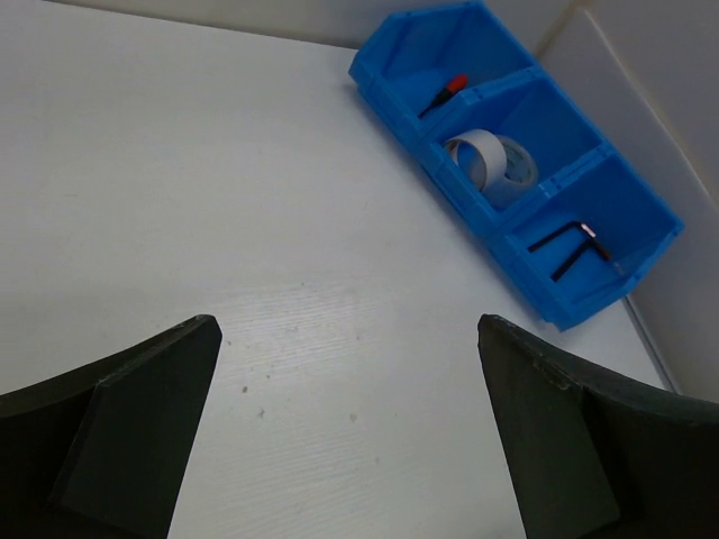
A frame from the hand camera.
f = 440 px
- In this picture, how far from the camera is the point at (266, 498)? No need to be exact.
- Somewhere near 371 mm.
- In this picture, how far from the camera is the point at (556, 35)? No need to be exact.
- Somewhere near 794 mm.
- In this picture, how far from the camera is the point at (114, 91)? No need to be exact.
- Somewhere near 488 mm.
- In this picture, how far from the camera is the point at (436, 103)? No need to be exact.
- Somewhere near 693 mm.
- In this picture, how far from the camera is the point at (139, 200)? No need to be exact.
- Somewhere near 444 mm.
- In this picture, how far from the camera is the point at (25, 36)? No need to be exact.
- Somewhere near 477 mm.
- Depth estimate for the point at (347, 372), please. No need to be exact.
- About 448 mm from the camera.
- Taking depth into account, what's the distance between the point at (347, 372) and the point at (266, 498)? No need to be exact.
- Estimated: 136 mm.
